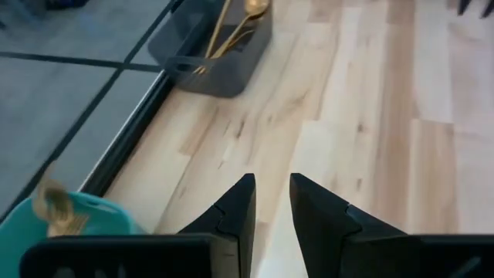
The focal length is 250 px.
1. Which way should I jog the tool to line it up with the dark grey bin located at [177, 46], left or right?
Left.
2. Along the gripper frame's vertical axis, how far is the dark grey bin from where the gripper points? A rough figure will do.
62 millimeters up.
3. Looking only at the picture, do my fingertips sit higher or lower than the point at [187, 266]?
Higher.
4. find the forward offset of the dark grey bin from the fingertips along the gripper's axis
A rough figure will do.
353 millimeters.
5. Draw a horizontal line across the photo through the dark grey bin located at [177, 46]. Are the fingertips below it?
Yes.
